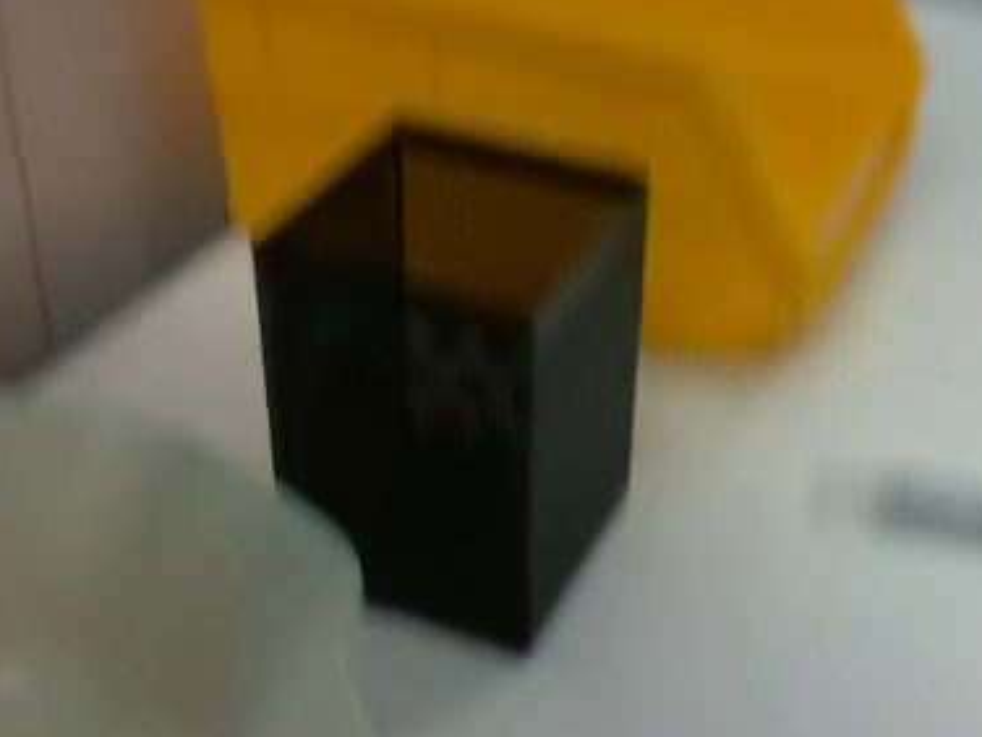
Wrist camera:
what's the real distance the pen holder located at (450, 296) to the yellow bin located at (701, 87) 12.9 centimetres
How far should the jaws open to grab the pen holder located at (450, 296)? 9.6 centimetres
